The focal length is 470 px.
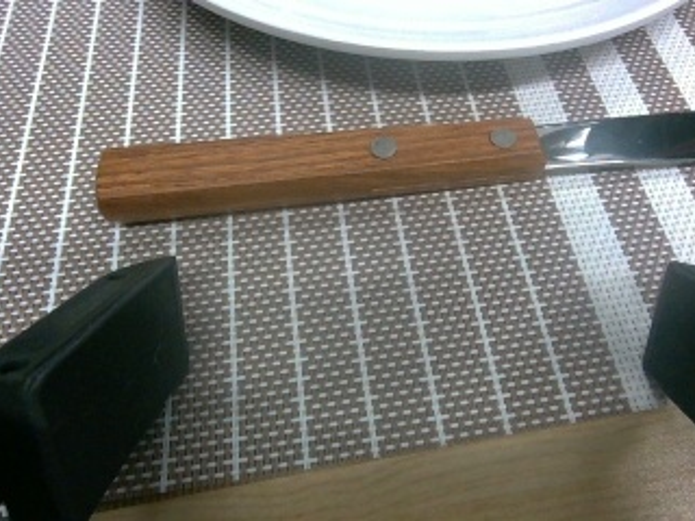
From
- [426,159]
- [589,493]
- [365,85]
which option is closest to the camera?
[589,493]

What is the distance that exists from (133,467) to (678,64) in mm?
167

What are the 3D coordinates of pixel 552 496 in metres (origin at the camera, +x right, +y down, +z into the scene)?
(0.037, 0.043, 0.083)

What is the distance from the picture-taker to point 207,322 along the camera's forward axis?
0.10 meters

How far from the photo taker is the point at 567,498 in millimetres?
83

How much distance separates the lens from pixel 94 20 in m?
0.14

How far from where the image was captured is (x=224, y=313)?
101 mm

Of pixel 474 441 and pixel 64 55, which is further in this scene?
pixel 64 55

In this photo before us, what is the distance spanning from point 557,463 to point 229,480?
0.199 feet

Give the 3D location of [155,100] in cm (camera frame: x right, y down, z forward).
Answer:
(-5.1, -4.2, 12.8)

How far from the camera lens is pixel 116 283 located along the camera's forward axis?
76 mm

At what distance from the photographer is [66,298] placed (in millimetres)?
104

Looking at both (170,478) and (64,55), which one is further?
(64,55)

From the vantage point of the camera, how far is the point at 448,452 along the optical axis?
87 mm

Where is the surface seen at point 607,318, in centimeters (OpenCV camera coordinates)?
(5.5, 1.2, 9.7)

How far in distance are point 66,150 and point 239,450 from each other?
0.09m

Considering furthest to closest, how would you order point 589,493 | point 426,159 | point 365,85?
point 365,85 → point 426,159 → point 589,493

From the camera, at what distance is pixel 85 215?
0.11 m

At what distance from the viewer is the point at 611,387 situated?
0.09 meters

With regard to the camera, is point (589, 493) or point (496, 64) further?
point (496, 64)

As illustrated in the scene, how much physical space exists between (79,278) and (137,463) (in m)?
0.04

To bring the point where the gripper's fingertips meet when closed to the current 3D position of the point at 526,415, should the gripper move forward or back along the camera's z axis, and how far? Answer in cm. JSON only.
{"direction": "back", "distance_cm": 2.3}

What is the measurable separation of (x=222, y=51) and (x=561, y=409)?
0.411 ft

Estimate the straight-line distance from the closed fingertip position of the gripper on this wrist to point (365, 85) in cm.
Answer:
5.8

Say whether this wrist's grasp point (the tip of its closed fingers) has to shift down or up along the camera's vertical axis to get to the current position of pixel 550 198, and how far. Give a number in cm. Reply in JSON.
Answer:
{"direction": "up", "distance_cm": 2.2}

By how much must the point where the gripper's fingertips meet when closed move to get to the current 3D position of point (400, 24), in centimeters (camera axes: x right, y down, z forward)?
(-0.1, -6.9, 1.0)

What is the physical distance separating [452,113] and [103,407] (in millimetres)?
101
